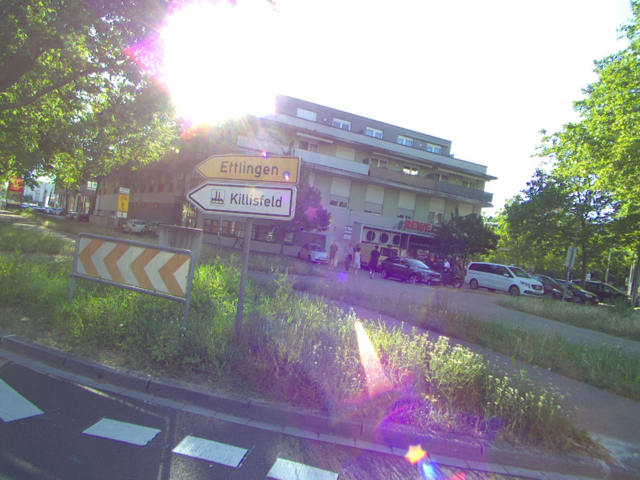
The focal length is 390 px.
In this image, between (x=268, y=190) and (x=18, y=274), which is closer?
(x=268, y=190)

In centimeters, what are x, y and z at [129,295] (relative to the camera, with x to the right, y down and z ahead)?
(-297, 82, 605)

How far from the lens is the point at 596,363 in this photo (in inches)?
257

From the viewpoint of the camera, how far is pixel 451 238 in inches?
1483

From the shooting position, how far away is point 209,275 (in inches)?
328

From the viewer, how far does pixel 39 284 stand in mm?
6112

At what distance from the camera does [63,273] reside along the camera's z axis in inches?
276

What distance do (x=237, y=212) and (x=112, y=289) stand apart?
269cm

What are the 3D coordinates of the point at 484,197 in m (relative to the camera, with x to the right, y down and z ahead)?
(17.55, -4.35, 42.76)

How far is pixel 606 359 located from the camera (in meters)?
6.84

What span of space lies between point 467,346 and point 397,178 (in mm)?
32930

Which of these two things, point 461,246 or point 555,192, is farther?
point 461,246

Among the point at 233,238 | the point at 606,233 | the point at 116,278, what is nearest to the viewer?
the point at 116,278

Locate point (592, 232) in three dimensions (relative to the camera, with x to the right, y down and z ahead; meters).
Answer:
(18.15, -0.50, 26.88)

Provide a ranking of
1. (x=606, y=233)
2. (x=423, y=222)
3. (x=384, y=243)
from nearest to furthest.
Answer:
(x=606, y=233) → (x=384, y=243) → (x=423, y=222)

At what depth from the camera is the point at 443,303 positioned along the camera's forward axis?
10.5 metres

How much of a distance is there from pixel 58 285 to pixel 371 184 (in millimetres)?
34987

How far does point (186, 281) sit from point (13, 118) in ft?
73.7

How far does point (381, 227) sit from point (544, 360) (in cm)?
3372

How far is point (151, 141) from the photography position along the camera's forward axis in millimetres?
28836

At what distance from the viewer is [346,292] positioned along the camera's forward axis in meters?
10.8

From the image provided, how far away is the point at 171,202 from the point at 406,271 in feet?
111

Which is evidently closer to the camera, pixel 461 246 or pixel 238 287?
pixel 238 287
